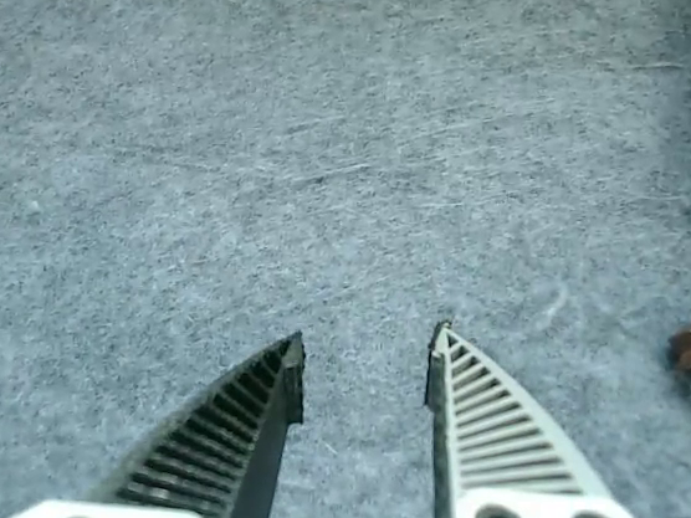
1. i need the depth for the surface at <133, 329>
Roughly 19.0 centimeters.
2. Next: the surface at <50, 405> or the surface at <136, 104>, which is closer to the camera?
The surface at <50, 405>.
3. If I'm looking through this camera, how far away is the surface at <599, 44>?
Roughly 22.4 centimeters.
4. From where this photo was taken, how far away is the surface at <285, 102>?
Roughly 22.7 centimeters.
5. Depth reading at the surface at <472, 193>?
Roughly 19.9 centimeters.
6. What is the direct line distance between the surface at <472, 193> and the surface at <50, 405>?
Roughly 15.9 centimeters.
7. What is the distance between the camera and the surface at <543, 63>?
Roughly 22.2 centimeters.
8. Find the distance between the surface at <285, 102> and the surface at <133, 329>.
Roughly 10.6 centimeters.
